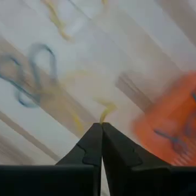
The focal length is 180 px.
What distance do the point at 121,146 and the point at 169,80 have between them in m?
0.23

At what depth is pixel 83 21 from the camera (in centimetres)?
23.4

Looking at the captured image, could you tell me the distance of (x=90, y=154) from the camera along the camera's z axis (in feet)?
0.22

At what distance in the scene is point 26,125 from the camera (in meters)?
0.23

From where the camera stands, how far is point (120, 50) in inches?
9.86

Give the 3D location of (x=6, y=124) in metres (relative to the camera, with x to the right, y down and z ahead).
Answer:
(-0.117, 0.035, 0.218)

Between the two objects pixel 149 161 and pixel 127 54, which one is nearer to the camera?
pixel 149 161

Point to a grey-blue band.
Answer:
(192, 125)

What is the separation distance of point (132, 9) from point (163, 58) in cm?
8.2

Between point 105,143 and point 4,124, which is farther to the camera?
point 4,124

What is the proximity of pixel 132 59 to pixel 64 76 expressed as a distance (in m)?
0.10

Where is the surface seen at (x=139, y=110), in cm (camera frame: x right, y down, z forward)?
(6.0, 1.9, 26.5)

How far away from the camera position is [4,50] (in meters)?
0.21

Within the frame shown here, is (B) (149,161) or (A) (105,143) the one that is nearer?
(B) (149,161)

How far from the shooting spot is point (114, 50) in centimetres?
24.8

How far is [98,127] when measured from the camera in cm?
9.8

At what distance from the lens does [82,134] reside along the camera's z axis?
0.24 m

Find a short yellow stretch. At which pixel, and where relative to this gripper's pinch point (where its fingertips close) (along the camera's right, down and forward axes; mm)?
(105,112), offset (8, 1, 142)

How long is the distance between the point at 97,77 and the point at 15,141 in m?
0.14
